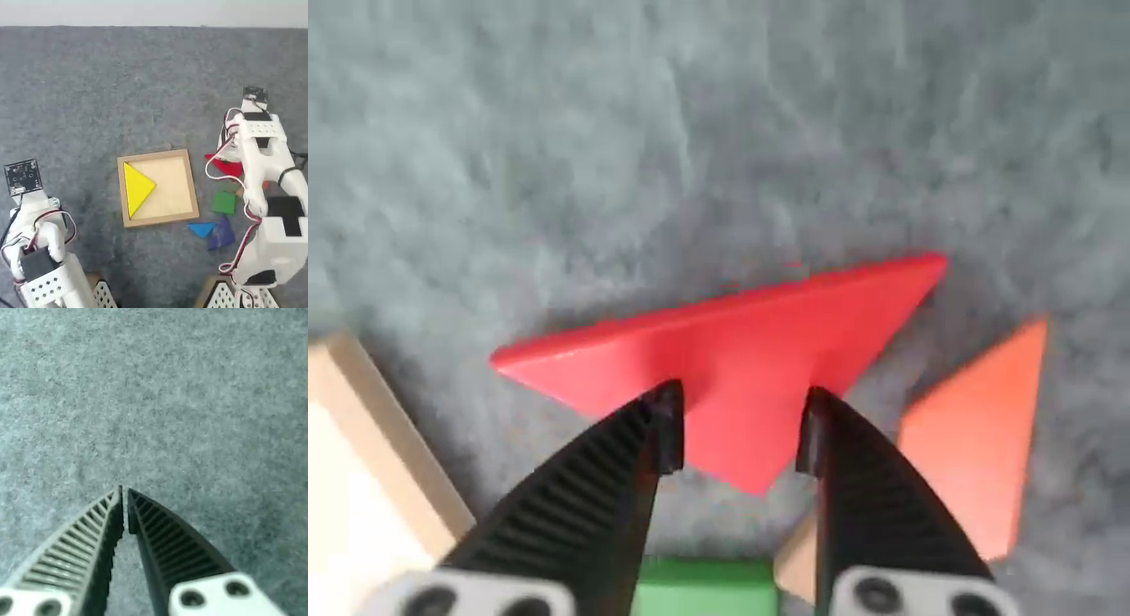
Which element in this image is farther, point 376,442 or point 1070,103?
point 376,442

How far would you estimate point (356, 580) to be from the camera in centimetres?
15.5

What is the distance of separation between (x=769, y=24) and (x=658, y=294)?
5.3 cm

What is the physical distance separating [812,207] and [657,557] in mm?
96

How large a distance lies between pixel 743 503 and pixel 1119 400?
0.08 m

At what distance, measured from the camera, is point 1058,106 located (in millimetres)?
100

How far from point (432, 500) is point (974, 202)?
131mm

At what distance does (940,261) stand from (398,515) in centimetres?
13.9

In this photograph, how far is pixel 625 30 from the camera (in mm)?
100

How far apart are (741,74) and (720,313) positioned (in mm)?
44

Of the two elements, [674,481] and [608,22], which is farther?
[674,481]

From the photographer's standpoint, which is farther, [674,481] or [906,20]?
[674,481]

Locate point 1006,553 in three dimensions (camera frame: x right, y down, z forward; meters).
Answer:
(0.068, 0.059, 0.136)

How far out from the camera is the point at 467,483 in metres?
0.14

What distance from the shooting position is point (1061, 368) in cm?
11.9

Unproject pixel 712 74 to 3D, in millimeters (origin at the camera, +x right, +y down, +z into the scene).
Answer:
(0, -40, 102)

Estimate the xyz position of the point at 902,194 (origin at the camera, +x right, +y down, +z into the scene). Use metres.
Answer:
(0.035, -0.020, 0.108)

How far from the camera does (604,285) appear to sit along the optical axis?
119mm

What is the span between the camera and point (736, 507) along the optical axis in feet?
0.46

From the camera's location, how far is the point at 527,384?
0.400ft

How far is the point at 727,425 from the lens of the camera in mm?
128
